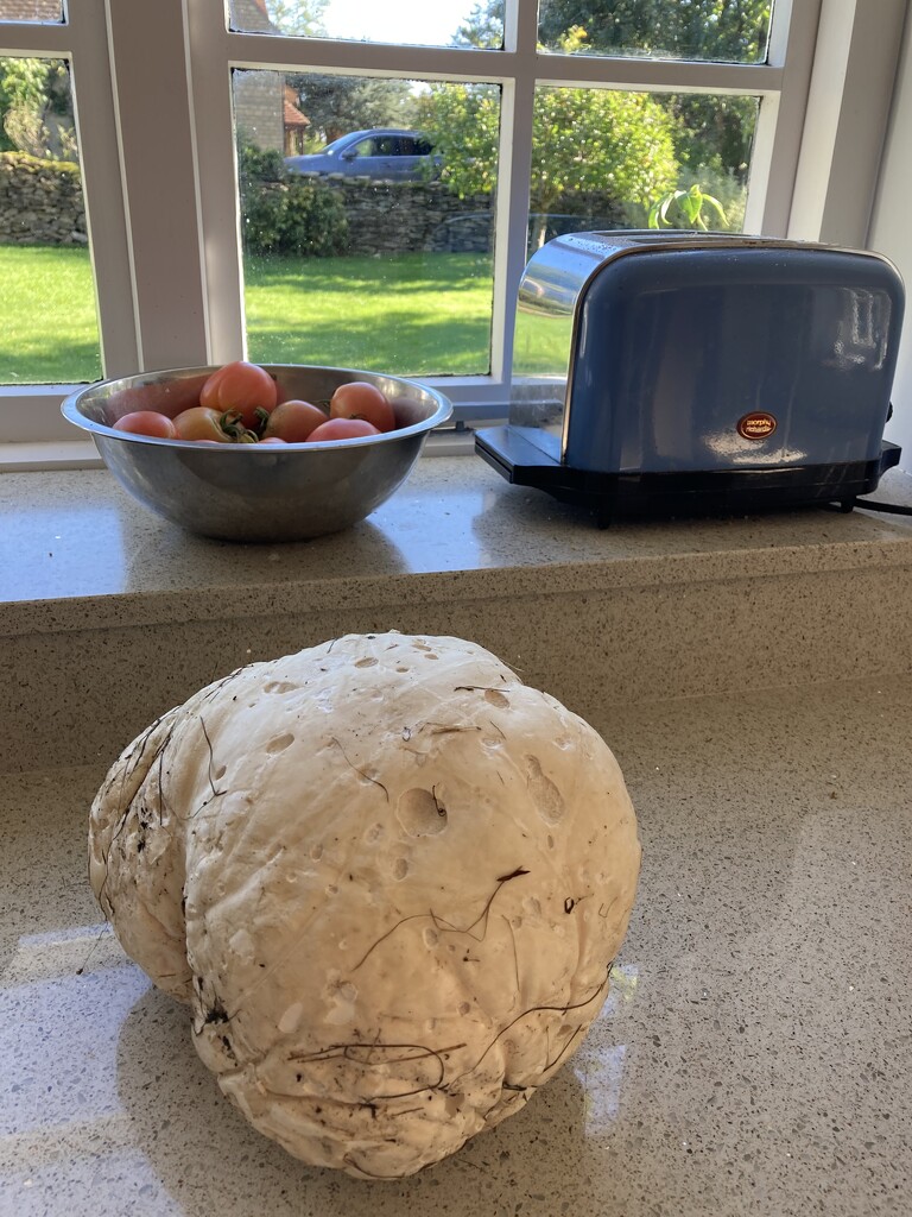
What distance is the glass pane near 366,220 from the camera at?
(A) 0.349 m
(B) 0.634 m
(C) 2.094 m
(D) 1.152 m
(D) 1.152 m
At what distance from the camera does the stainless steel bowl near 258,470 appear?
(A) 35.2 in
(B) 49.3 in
(A) 35.2 in
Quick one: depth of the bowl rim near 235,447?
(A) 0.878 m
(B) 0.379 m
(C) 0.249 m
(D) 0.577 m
(A) 0.878 m
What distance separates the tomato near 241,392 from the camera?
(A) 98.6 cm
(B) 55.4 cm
(A) 98.6 cm
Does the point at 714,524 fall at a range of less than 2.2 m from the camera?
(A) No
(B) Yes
(B) Yes
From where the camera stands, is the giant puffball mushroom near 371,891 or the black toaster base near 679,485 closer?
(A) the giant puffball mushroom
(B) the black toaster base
(A) the giant puffball mushroom
